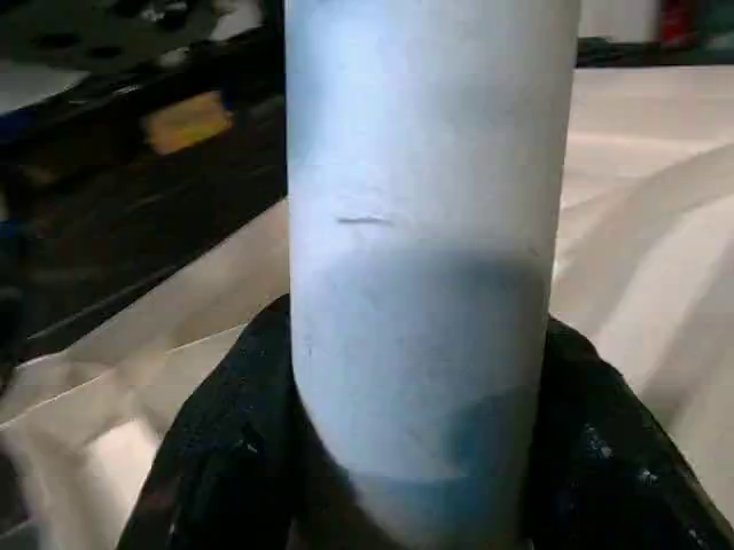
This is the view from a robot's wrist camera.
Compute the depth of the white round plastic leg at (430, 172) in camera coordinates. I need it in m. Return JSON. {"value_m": 0.060}
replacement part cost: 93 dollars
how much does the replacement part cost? 93 dollars
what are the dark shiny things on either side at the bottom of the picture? they look like the gripper's fingers.
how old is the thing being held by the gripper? can't tell from the photo
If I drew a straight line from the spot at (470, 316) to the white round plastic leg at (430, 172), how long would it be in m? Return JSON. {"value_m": 0.021}
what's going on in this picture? a close-up of a white cylinder held between two dark gripper fingers, with pale creased material and a dark cluttered area behind it.
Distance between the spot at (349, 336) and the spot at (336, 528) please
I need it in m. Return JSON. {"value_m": 0.036}
